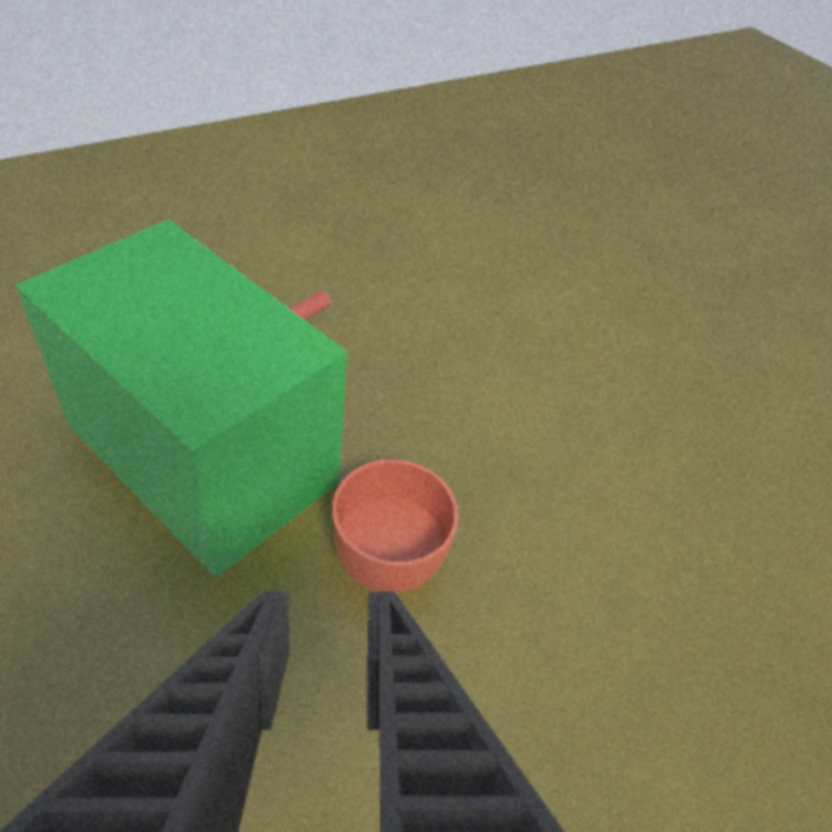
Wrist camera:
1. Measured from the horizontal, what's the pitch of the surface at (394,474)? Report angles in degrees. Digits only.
88
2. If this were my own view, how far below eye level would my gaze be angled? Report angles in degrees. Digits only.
48
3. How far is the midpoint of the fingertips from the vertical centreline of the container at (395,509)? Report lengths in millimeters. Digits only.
92
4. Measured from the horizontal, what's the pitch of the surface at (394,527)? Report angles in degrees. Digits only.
0
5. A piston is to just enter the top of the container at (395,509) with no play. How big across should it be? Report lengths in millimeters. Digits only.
46
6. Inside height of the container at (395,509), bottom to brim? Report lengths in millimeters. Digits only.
22
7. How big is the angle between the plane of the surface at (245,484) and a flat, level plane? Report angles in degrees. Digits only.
90
